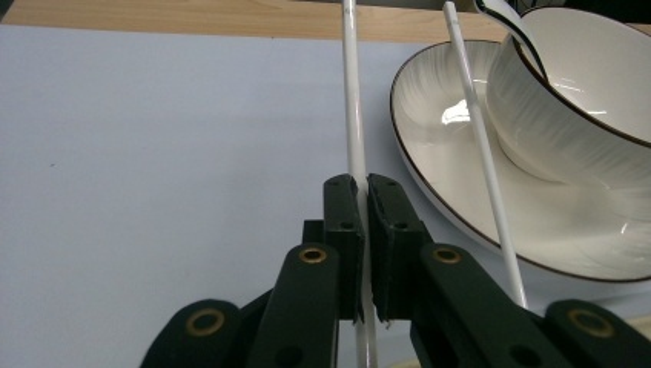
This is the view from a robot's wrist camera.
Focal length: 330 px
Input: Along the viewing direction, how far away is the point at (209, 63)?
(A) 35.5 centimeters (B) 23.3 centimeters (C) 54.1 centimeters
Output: B
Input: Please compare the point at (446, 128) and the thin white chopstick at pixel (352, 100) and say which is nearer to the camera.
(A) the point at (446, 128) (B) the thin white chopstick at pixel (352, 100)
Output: B
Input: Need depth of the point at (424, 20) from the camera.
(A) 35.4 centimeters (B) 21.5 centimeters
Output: A
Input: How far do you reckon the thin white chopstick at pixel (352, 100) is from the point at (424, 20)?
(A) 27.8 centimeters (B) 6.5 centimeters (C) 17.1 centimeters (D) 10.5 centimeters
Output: A
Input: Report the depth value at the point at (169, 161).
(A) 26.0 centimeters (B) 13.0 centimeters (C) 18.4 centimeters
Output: C
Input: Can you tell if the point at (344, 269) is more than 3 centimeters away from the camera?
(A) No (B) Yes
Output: B
